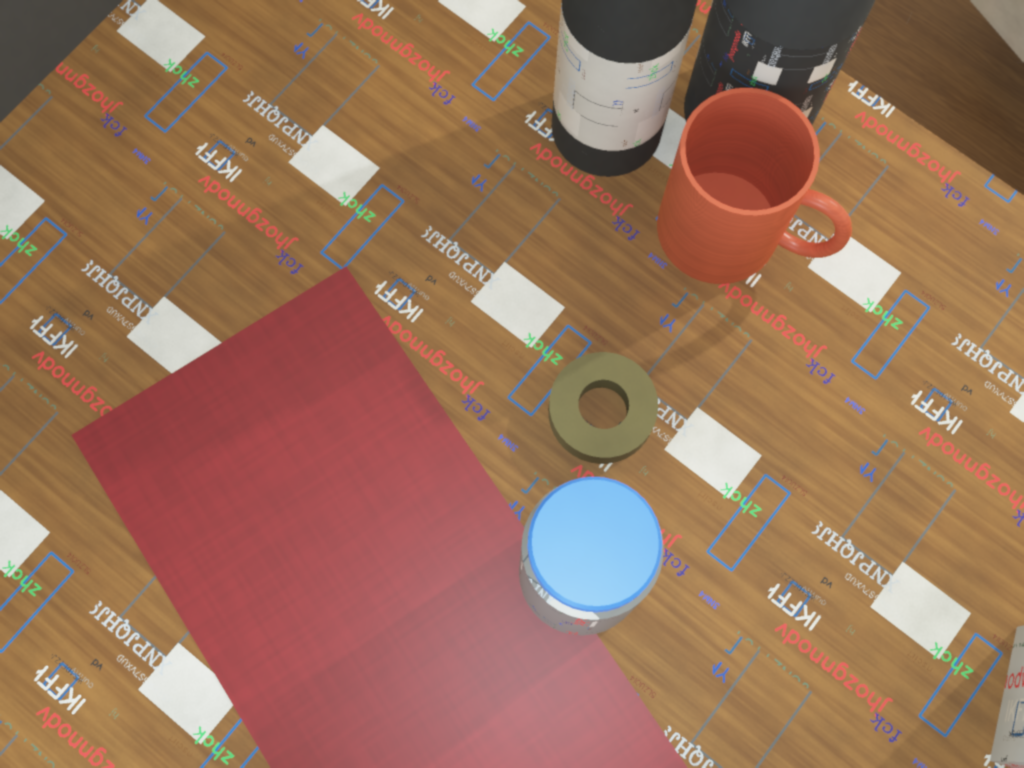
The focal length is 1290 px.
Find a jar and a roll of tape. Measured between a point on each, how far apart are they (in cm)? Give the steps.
Jar: pixel (589, 555), depth ≈ 67.0 cm
Roll of tape: pixel (616, 380), depth ≈ 81.0 cm
Difference in the image plane ≈ 9.5 cm
Depth difference = 81.0 - 67.0 = 14.0 cm
Straight-line distance = sqrt(difference in the image plane^2 + depth difference^2) = sqrt(9.5^2 + 14.0^2) = 16.9 cm
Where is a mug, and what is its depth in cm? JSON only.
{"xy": [744, 172], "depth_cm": 85.6}
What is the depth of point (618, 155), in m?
0.838
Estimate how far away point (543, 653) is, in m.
0.782
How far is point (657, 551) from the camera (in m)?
0.671
